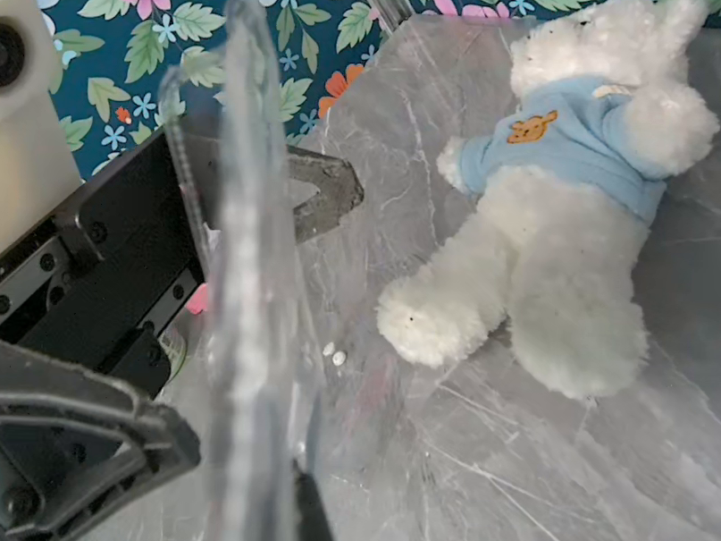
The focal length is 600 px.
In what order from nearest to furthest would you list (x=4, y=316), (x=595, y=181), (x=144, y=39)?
(x=4, y=316) → (x=595, y=181) → (x=144, y=39)

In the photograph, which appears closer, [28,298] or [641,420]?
[28,298]

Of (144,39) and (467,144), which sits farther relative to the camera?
(144,39)

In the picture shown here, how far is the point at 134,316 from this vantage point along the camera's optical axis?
8.37 inches

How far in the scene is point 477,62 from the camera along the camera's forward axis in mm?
673

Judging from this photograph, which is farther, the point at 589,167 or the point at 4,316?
the point at 589,167

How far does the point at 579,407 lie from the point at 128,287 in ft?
1.046

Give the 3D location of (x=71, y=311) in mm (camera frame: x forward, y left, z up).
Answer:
(191, 96, -13)

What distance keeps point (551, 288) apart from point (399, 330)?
0.373 feet

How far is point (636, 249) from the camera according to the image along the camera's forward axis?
404mm

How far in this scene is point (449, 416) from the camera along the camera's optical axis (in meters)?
0.471

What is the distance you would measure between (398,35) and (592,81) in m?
0.413

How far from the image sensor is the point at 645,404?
41.1 cm

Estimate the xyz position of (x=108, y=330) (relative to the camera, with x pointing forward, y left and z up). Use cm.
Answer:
(20.5, 8.8, -1.9)

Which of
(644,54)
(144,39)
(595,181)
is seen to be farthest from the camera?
(144,39)

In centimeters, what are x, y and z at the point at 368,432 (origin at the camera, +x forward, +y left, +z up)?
(49.7, -0.2, -11.2)

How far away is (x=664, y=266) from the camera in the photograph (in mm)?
451

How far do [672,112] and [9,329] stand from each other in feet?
1.155

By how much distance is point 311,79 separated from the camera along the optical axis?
0.838 metres

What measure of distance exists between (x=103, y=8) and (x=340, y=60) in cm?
34.9

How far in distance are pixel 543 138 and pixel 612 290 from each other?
0.122 m

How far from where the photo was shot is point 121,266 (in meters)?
0.205

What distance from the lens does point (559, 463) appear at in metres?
0.418
